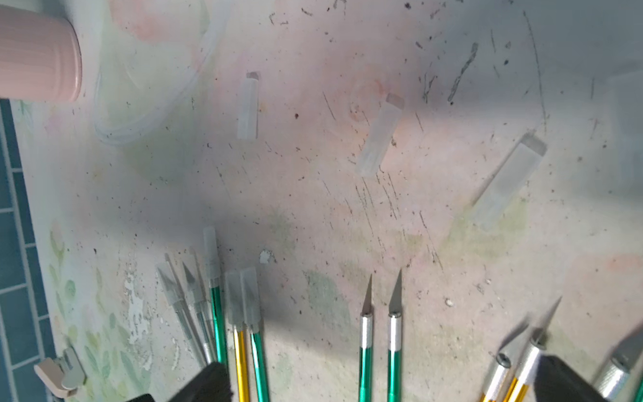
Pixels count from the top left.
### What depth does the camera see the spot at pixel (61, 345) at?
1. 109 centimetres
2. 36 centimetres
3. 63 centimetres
3

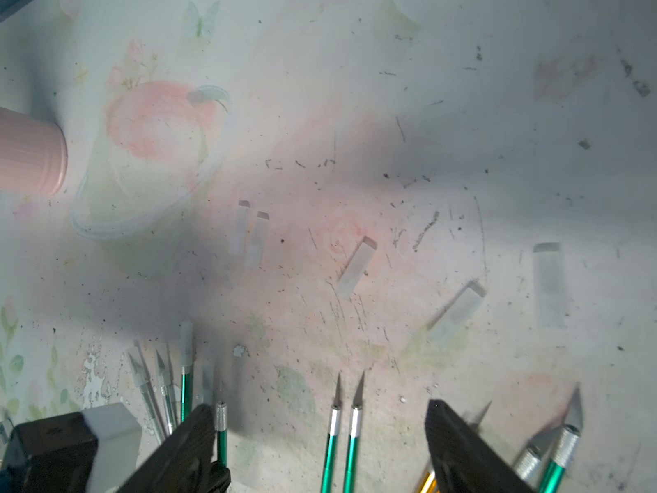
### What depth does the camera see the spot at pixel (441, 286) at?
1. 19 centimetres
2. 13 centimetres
1

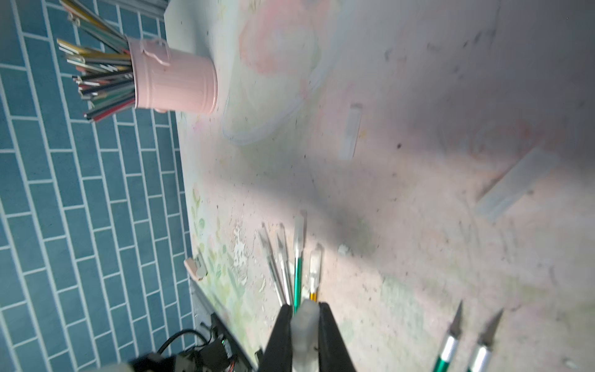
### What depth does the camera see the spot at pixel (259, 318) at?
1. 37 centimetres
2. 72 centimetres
1

